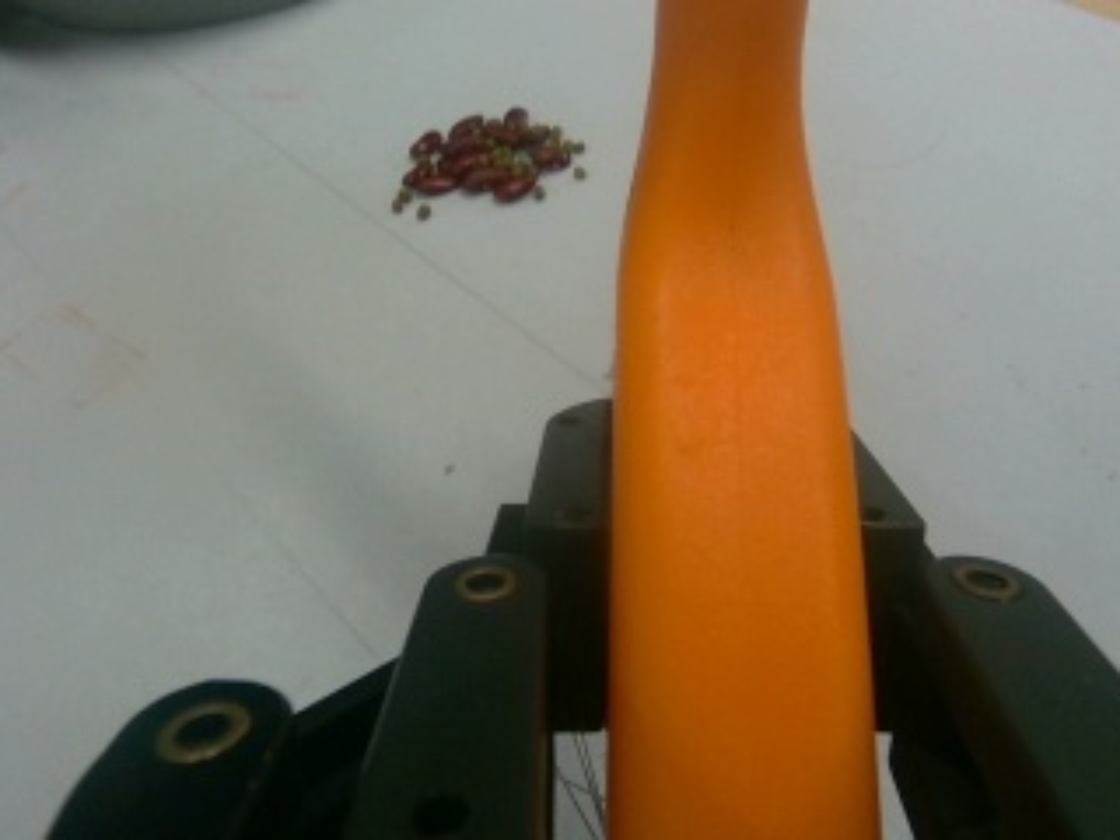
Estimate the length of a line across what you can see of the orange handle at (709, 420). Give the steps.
Actual size ~ 2.4 cm
Endpoints: (617, 420), (845, 420)
Size in the image = 845 - 617 = 228 px
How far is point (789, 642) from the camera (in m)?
0.069
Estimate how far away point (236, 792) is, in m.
0.052
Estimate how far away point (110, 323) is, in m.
0.240
